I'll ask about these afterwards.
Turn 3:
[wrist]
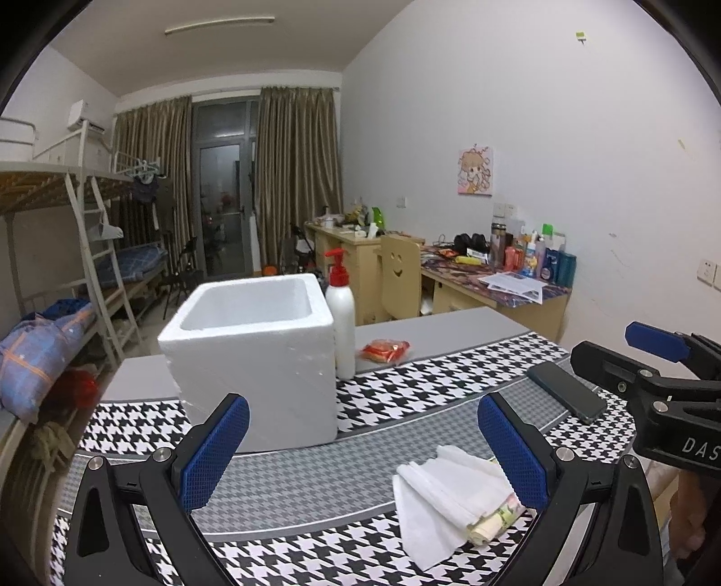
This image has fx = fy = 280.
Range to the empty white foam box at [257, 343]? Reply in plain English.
I'd say 23 cm.
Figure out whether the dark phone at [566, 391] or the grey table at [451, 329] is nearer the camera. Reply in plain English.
The dark phone, I think.
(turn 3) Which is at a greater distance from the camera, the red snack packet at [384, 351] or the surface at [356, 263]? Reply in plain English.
That would be the surface at [356, 263].
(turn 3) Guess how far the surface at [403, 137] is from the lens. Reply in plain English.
I'd estimate 201 cm.
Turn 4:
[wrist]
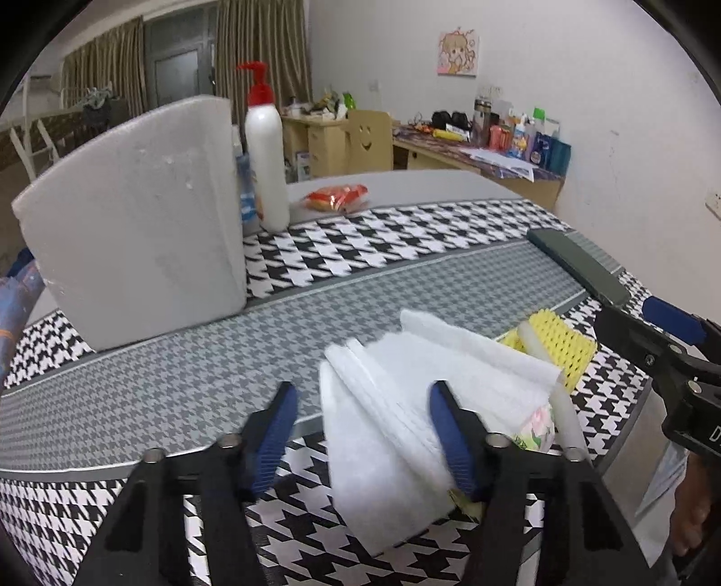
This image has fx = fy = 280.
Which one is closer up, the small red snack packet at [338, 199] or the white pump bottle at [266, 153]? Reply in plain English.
That would be the white pump bottle.
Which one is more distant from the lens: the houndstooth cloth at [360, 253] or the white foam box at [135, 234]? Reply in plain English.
The houndstooth cloth is farther.
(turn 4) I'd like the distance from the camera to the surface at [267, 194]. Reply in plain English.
That's 26 cm.
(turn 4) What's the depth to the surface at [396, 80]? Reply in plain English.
Looks like 141 cm.
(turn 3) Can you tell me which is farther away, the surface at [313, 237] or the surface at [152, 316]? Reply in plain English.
The surface at [313, 237] is farther.
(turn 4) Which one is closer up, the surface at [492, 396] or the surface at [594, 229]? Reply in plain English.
That would be the surface at [492, 396].
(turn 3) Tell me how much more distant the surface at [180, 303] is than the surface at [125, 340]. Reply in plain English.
About 129 cm further away.
